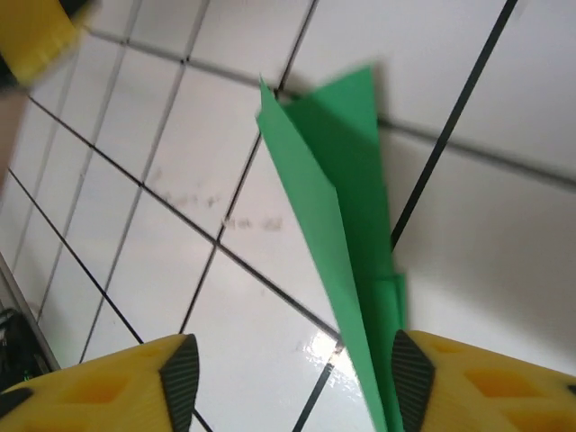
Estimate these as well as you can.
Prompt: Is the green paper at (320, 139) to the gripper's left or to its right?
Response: Confirmed: right.

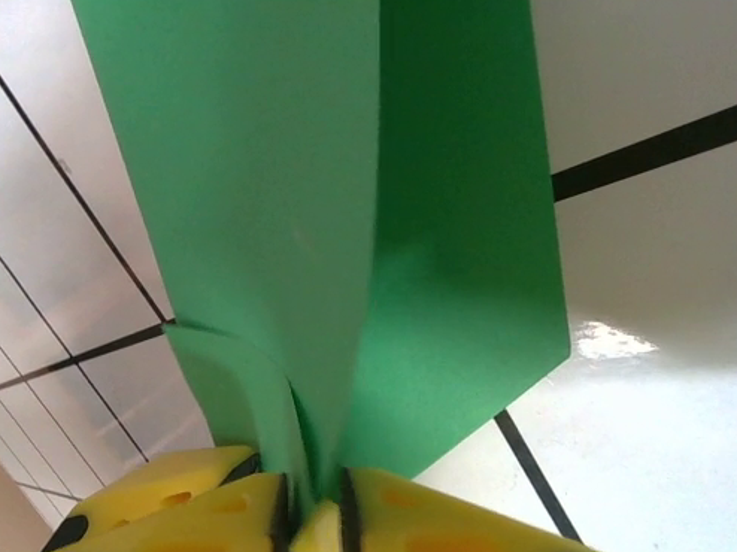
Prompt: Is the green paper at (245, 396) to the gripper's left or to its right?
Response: Confirmed: left.

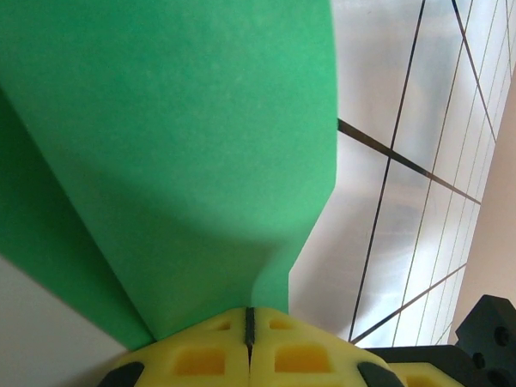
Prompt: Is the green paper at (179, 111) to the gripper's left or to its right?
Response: Confirmed: left.

